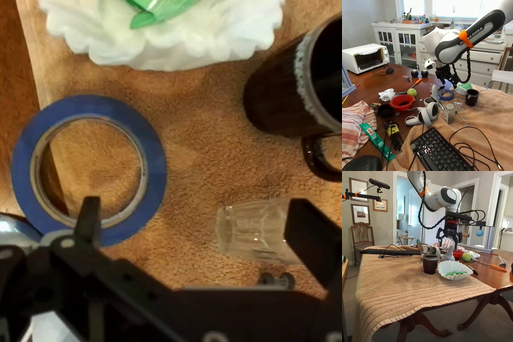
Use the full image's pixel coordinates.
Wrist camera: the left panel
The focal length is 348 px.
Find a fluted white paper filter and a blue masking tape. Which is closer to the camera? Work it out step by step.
Fluted white paper filter: at (166, 47), depth ~ 21.0 cm
Blue masking tape: at (156, 166), depth ~ 24.6 cm
Depths: 21.0 < 24.6
Closer to the camera: fluted white paper filter
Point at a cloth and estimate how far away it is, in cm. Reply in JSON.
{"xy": [195, 123], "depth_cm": 27.7}
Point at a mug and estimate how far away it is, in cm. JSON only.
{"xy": [290, 104], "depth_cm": 22.0}
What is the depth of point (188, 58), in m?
0.22
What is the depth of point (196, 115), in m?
0.28
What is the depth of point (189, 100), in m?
0.28
